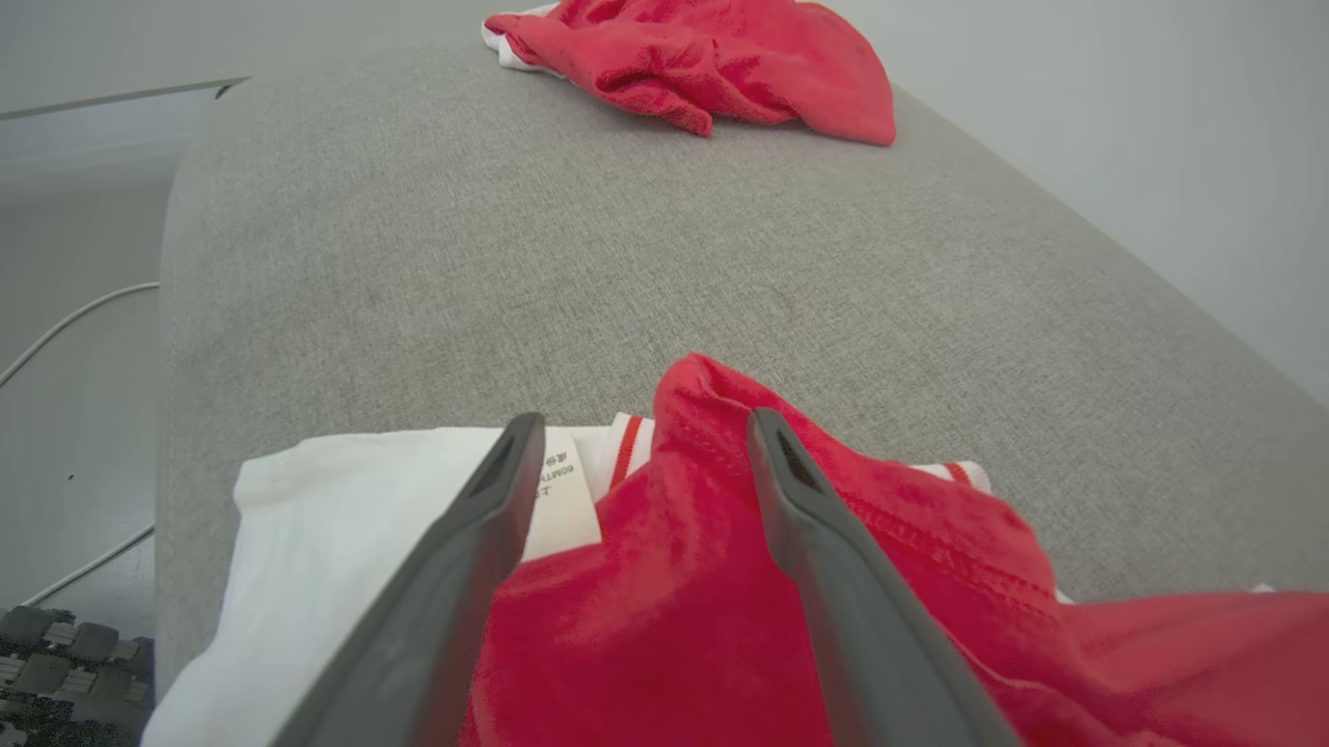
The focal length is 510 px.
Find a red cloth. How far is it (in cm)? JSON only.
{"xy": [759, 60], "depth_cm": 26.5}
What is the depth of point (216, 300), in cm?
19.5
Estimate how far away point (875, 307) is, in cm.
19.7
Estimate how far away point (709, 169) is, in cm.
24.6
